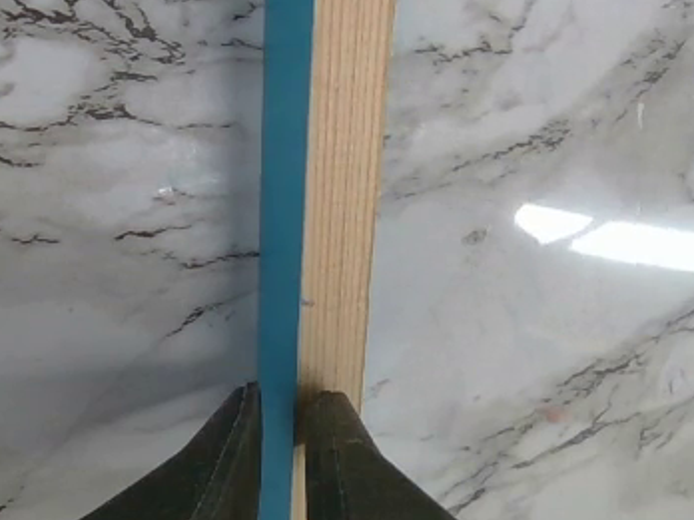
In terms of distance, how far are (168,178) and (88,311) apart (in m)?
0.03

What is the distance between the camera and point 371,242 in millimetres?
154

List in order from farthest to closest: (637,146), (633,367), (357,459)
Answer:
1. (633,367)
2. (637,146)
3. (357,459)

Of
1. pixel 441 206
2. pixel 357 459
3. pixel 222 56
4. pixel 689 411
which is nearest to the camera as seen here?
pixel 357 459

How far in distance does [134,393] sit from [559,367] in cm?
11.5

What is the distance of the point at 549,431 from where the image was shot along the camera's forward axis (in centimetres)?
21.9

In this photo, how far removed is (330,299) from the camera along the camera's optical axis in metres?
0.15

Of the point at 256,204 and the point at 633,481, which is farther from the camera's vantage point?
the point at 633,481

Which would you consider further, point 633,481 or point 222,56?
point 633,481

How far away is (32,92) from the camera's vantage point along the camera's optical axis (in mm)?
123

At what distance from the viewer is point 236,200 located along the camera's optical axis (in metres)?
0.15

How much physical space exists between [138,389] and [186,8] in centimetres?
7.2

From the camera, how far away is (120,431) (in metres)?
0.15

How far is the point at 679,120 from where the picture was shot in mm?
196

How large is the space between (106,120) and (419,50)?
6.1 cm

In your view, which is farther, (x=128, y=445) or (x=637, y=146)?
(x=637, y=146)

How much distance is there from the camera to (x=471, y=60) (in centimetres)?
16.1

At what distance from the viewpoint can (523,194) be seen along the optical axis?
0.18 metres

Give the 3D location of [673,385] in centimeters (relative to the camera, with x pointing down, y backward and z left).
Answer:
(3.9, -24.0, -10.0)

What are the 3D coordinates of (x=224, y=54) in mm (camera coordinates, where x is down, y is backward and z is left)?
(-35, -136, 21)

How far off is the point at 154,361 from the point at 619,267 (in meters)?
0.12

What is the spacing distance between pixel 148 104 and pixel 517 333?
0.11 metres

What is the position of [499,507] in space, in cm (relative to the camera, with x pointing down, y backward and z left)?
(7.1, -22.2, -4.4)
